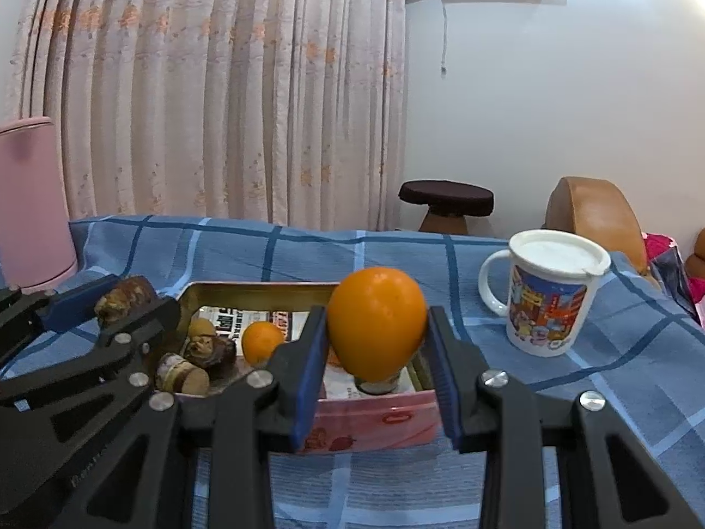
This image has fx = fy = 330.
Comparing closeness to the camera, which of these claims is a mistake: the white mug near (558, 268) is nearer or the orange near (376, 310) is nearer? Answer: The white mug is nearer.
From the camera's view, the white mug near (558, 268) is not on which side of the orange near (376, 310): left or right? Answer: Left.
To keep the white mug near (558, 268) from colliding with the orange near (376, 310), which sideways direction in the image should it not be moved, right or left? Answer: Left.
